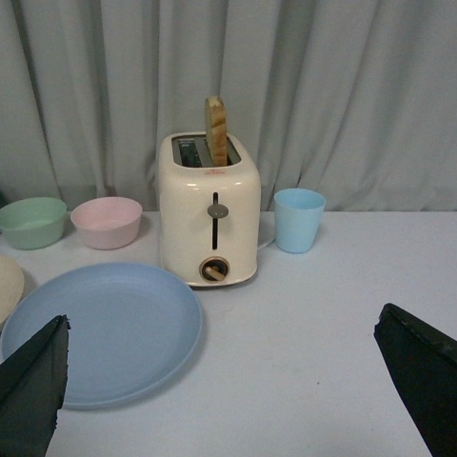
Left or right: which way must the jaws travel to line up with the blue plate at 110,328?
left

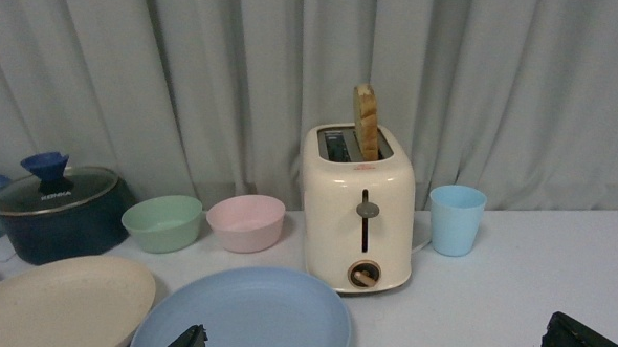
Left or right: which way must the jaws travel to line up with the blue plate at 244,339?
left

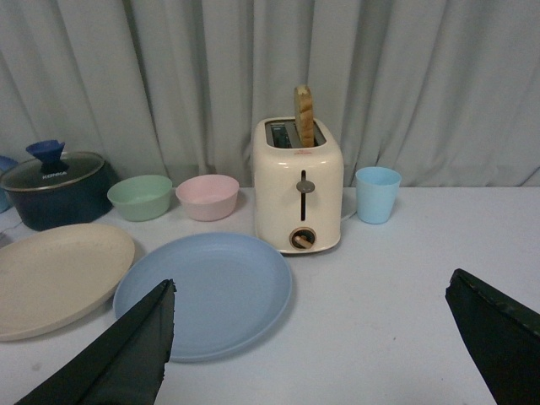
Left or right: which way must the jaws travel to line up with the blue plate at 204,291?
left

